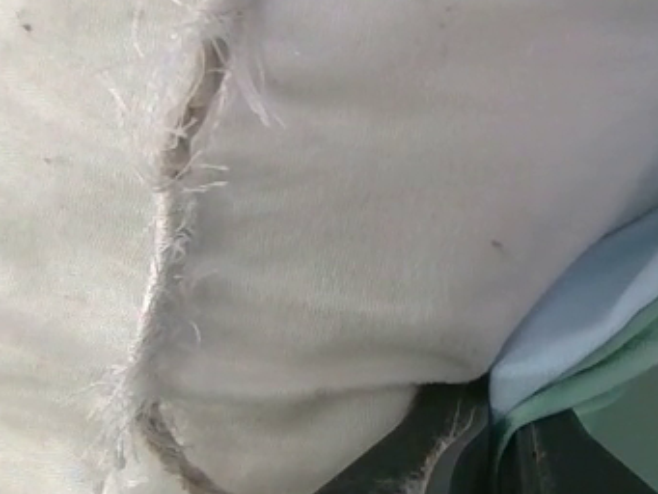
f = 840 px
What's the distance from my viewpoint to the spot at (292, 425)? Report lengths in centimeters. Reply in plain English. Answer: The spot at (292, 425) has a depth from the camera of 12.1 centimeters.
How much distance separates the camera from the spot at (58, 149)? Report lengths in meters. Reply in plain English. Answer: The depth of the spot at (58, 149) is 0.120 meters.
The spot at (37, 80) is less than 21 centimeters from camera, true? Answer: yes
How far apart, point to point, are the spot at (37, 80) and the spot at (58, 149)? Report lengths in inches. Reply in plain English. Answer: The spot at (37, 80) and the spot at (58, 149) are 0.4 inches apart.
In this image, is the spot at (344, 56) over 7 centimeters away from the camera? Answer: yes
